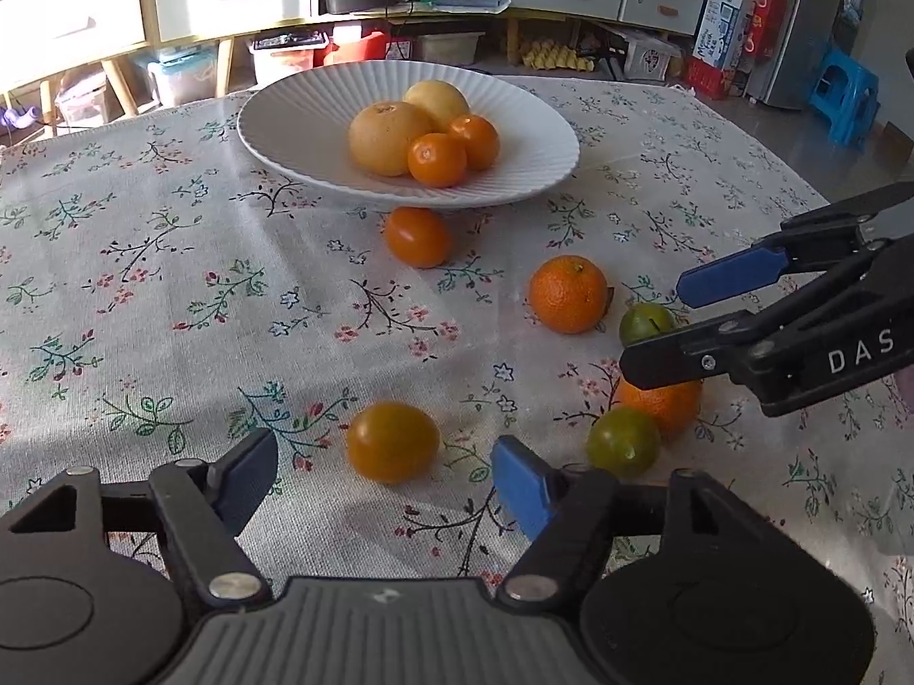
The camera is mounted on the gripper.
Would a robot be mistaken if it reported that the mandarin located at 568,294 appears right of the small orange located at 418,236 in the camera image?
(A) yes (B) no
(B)
So that the arms' paths don't cross, which object should the left-hand arm in the image handle, the mandarin located at 568,294 or the small yellow-orange fruit located at 392,442?
(A) the small yellow-orange fruit (B) the mandarin
(A)
When rendering a z-buffer whose values increase with distance from the camera, which has the larger value, the small orange located at 418,236 or the small yellow-orange fruit located at 392,442?
(A) the small orange (B) the small yellow-orange fruit
(A)
Cutting away the image from the top down, is the mandarin located at 568,294 gone before the small yellow-orange fruit located at 392,442?
(A) no (B) yes
(B)
